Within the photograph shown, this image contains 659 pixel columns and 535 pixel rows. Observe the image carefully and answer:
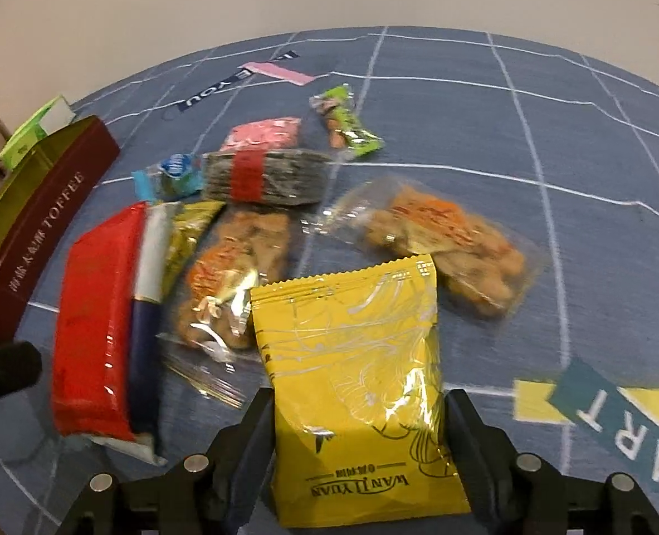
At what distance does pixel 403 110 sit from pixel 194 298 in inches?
7.53

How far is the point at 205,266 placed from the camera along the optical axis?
148 mm

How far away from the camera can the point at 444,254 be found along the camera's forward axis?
0.133 m

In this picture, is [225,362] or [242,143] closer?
[225,362]

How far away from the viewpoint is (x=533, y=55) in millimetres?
280

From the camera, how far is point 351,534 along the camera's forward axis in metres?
0.096

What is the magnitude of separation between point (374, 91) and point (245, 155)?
14.6 cm

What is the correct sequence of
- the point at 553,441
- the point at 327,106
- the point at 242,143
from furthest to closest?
the point at 327,106
the point at 242,143
the point at 553,441

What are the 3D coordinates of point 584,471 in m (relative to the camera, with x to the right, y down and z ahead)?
(0.099, 0.078, 0.089)

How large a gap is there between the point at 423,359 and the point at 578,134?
22.6 centimetres

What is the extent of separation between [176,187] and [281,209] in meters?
0.090

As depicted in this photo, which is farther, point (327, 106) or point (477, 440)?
point (327, 106)

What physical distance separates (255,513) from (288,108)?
26.8 centimetres

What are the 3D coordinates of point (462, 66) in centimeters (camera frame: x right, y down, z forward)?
(11.9, -19.5, 26.7)

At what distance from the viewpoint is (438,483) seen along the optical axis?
0.087 m

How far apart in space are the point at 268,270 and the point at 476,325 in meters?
0.092

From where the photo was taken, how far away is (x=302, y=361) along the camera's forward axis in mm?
114

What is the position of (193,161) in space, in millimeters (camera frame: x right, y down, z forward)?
(-94, -74, 216)

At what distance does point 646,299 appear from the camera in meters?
0.120

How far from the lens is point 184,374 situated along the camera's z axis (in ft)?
0.454

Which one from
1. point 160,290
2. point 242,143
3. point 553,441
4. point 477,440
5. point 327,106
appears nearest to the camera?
point 477,440

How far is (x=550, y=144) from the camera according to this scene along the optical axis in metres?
0.192
